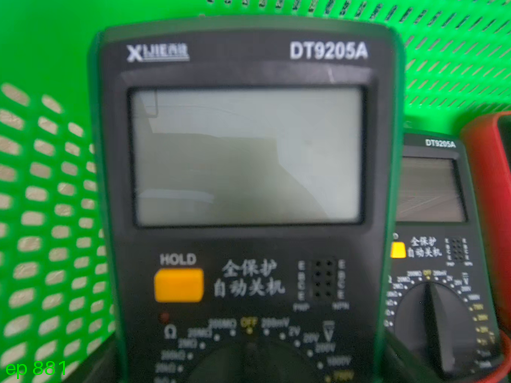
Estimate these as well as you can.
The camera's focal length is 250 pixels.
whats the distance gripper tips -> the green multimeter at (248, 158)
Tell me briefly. Estimated at 6.6 cm.
